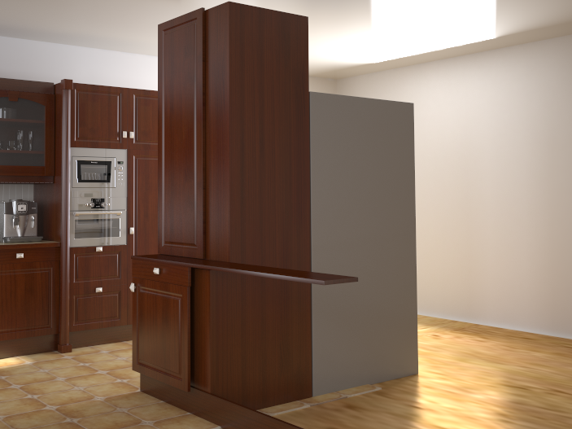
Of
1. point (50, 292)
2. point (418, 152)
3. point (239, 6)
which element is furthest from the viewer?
point (418, 152)

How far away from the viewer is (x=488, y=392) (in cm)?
433

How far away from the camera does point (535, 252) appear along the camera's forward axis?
6.17 metres

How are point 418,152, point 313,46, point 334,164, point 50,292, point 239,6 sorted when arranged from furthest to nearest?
1. point 418,152
2. point 313,46
3. point 50,292
4. point 334,164
5. point 239,6

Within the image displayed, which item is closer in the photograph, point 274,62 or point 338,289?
point 274,62

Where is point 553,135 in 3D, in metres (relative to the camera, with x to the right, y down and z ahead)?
(2.21, -0.66, 6.00)

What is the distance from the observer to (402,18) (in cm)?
522

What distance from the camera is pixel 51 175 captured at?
5438mm

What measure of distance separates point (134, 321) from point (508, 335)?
3.28 metres

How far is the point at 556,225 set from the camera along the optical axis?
6015 millimetres

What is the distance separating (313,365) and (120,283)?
2.13 metres

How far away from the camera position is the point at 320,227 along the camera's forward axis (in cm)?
421

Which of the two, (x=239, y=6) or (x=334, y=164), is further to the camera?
(x=334, y=164)

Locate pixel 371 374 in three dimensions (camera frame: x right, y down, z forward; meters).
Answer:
(0.52, 0.97, 4.50)

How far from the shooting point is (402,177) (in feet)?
15.3

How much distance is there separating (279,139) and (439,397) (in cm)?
173

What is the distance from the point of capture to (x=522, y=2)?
4844mm

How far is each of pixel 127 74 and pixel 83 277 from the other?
192cm

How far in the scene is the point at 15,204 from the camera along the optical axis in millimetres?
5364

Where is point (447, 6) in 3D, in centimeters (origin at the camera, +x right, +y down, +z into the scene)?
(111, -143, 492)

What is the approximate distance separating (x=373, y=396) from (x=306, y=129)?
62.4 inches

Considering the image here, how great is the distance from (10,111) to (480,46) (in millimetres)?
3961
